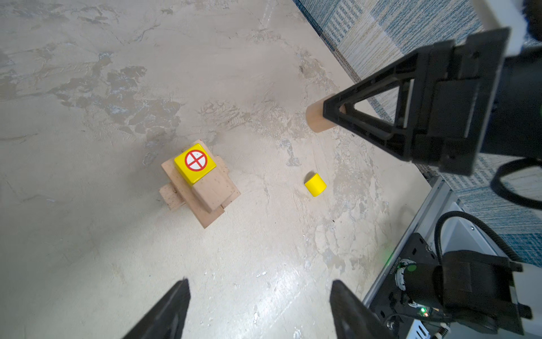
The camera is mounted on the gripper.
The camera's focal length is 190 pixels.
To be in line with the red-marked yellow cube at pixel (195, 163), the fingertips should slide 61mm to the left.
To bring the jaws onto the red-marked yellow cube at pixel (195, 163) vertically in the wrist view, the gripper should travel 5mm up.
